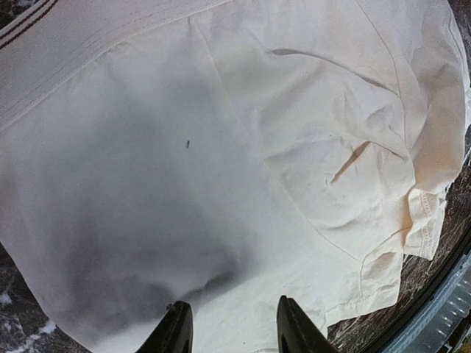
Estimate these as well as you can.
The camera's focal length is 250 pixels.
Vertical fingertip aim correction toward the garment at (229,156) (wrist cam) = up
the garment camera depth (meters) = 0.097
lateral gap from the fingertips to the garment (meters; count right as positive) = -0.002
